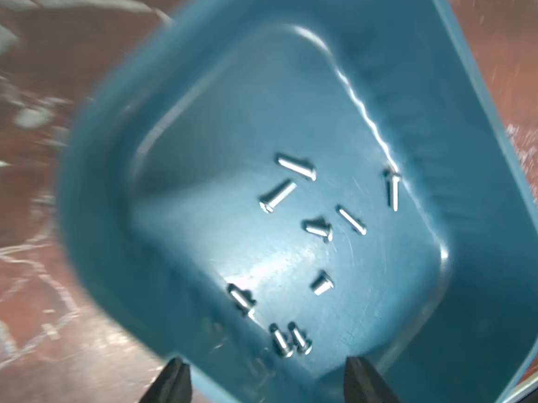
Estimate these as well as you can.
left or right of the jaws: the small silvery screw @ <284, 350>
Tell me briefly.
Right, that's it.
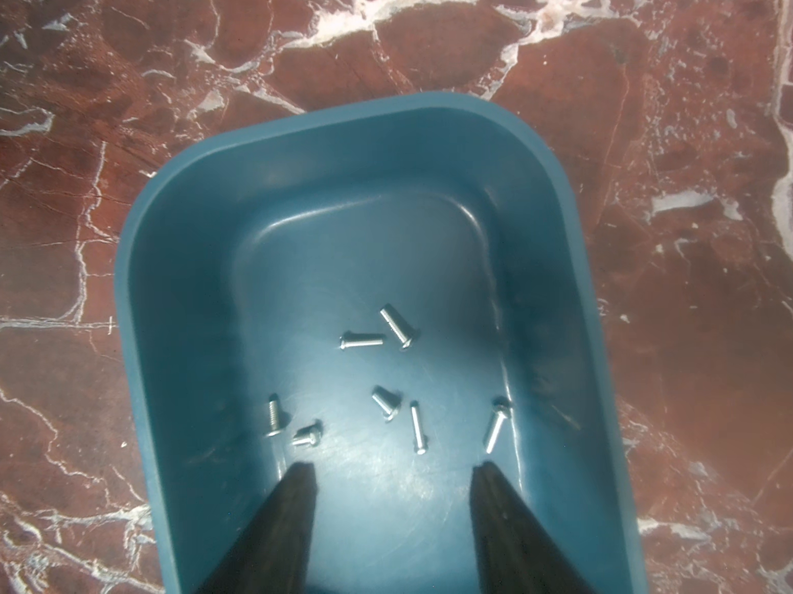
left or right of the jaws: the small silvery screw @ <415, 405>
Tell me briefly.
Right, that's it.
